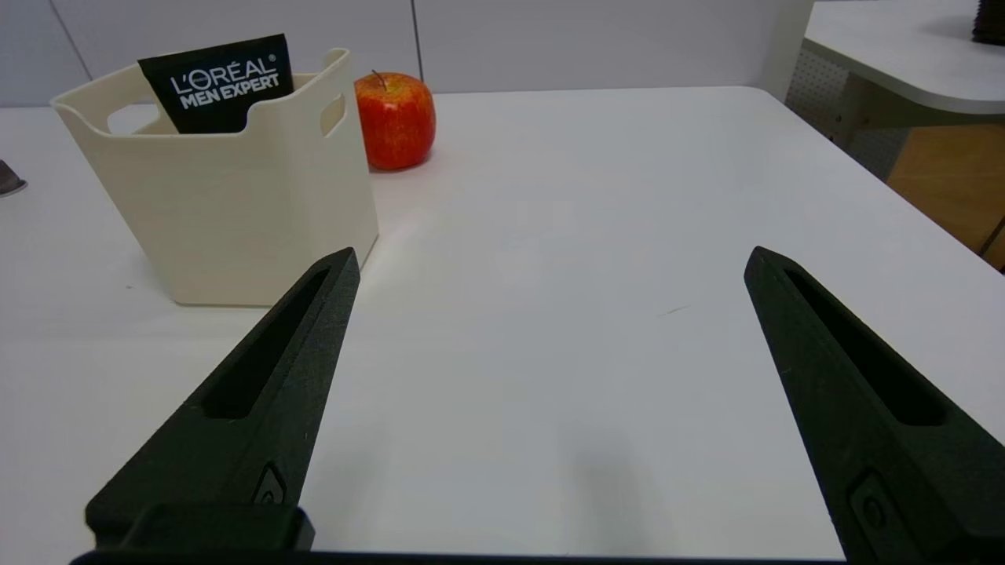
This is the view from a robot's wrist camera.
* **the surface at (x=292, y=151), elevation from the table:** 100 mm
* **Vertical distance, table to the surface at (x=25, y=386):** 0 mm
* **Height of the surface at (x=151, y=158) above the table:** 99 mm
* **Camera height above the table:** 187 mm
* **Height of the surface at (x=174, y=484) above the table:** 131 mm
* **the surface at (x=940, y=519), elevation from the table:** 126 mm
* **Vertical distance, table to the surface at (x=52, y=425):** 0 mm
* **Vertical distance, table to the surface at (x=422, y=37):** 63 mm
